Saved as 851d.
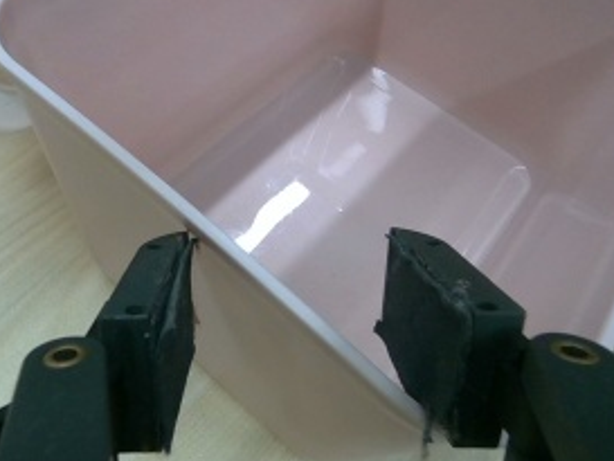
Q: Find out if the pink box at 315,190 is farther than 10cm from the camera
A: yes
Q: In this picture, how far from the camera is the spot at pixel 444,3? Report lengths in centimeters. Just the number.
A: 26.5
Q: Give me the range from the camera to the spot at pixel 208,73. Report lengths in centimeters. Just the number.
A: 22.3
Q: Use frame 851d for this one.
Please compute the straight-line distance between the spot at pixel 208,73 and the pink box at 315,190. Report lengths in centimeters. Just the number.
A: 8.1
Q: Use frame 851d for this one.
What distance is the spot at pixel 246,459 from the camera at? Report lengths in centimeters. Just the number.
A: 18.9
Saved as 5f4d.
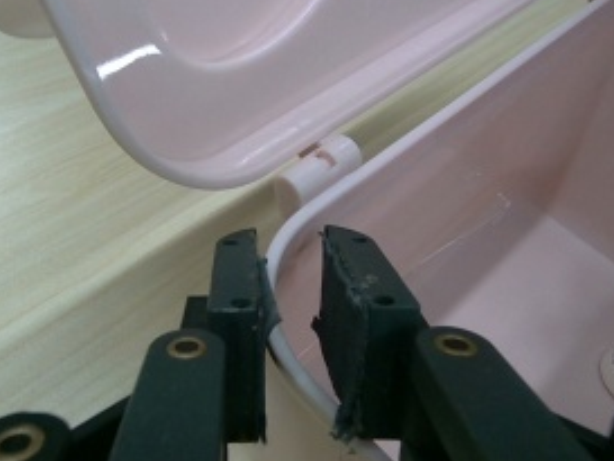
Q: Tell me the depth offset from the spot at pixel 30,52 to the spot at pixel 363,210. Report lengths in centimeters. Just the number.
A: -16.8
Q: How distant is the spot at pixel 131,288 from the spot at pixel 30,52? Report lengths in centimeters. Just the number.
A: 19.3
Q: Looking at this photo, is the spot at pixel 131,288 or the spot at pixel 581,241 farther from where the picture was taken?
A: spot at pixel 581,241
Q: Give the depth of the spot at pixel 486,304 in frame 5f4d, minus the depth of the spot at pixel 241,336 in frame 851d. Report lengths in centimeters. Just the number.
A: 12.7
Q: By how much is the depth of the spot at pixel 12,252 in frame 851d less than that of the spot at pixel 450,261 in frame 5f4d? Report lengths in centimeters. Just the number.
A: 4.9
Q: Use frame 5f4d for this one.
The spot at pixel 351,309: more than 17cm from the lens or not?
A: no
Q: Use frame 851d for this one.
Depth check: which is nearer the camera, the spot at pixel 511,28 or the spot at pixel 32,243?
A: spot at pixel 32,243
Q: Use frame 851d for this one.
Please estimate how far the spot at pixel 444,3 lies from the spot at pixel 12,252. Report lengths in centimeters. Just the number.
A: 25.0
